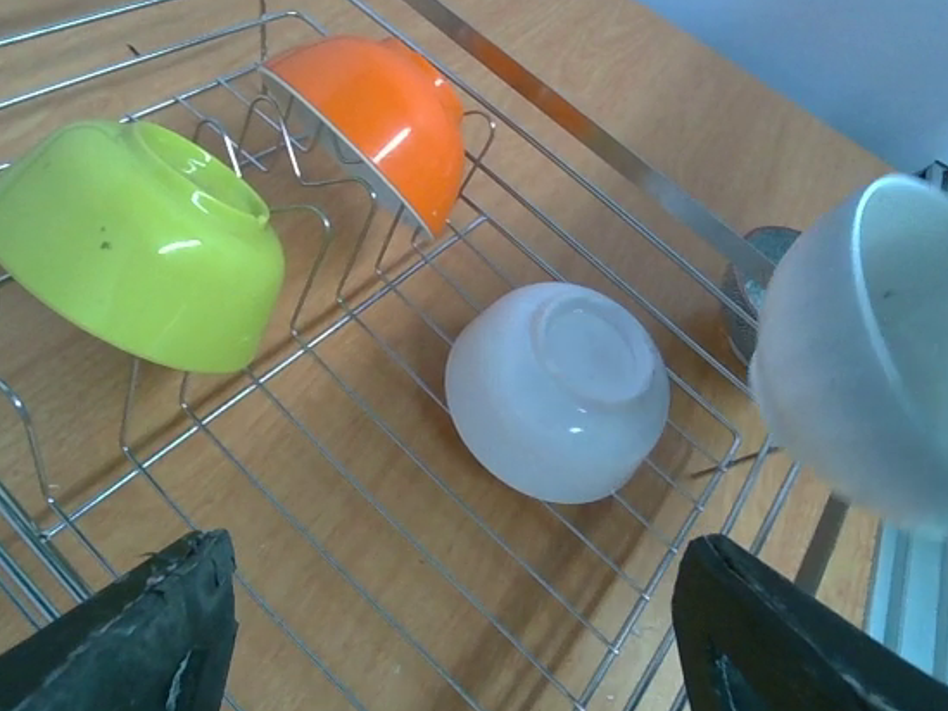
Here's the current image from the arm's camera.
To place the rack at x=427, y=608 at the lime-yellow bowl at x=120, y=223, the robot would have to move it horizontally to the left in the image.
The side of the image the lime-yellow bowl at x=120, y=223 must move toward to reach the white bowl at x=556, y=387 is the right.
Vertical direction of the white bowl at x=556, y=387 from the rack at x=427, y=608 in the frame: up
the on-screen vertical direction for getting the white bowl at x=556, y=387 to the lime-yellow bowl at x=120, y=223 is up
